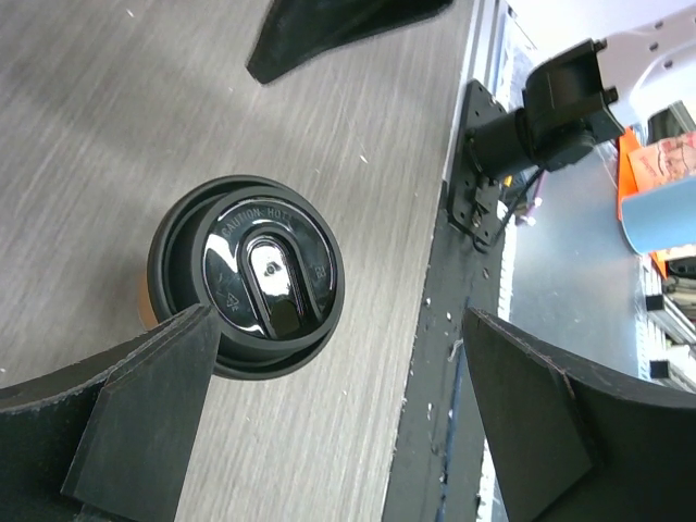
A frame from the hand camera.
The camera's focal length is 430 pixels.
[request] In terms of distance to the camera, which is greater: pixel [344, 79] or pixel [651, 273]? Answer in a sentence.
[reply] Pixel [651, 273] lies farther out.
[request] 60 cm: is pixel [517, 133] farther than that from the camera? (Y/N)
[reply] N
[request] From the camera's viewpoint, is pixel [370, 198] closer in than pixel [203, 283]? (Y/N)
[reply] N
[request] From the camera, how far is pixel [322, 58]? Give it in cm. Answer in a sentence.
[reply] The camera is 36.5 cm from pixel [322, 58].
